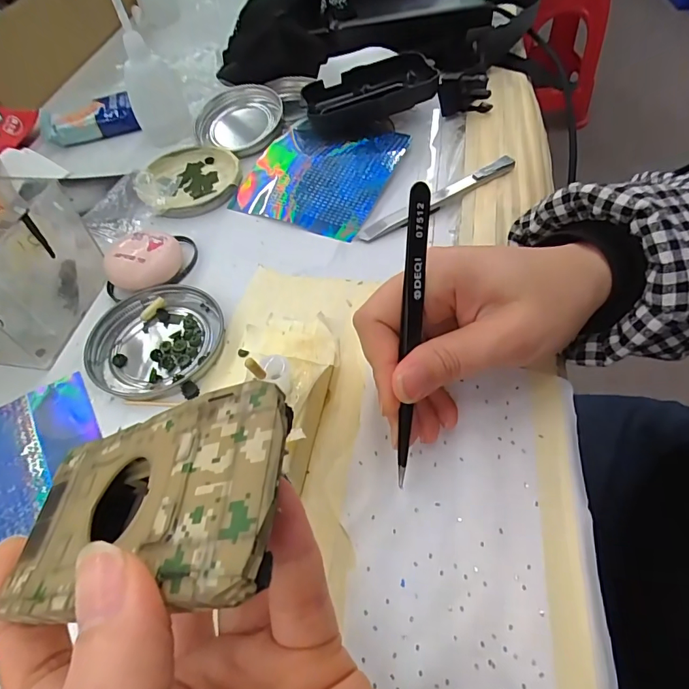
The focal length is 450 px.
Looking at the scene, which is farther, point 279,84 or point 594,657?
point 279,84

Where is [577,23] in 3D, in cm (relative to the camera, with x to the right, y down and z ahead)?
(81.3, -112.1, 157.3)

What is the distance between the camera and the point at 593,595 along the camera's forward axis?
18.3cm

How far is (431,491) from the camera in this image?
0.210m

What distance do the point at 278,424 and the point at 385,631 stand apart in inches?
5.01

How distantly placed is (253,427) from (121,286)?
0.227m

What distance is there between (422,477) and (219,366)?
13.0 centimetres

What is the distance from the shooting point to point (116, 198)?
0.349 meters

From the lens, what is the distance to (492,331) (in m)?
0.192

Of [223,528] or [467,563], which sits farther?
[467,563]

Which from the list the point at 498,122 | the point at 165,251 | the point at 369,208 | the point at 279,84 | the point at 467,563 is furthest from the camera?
the point at 279,84

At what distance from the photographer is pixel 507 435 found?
222 millimetres

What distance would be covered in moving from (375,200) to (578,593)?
0.863 feet

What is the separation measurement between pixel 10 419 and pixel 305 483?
166 mm

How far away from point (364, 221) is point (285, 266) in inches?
2.62

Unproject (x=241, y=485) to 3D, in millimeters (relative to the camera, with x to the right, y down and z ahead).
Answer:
(-22, 31, 98)

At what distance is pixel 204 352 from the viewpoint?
0.872 ft

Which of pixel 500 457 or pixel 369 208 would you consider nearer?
pixel 500 457

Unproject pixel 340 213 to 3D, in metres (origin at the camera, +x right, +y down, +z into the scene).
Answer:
(-0.003, -0.095, 0.329)

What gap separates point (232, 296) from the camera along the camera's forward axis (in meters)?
0.291

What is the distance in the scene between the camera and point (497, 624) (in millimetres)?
178

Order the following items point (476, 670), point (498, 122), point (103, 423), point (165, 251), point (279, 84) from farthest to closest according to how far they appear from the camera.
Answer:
point (279, 84), point (498, 122), point (165, 251), point (103, 423), point (476, 670)

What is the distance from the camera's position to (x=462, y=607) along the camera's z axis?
7.17 inches
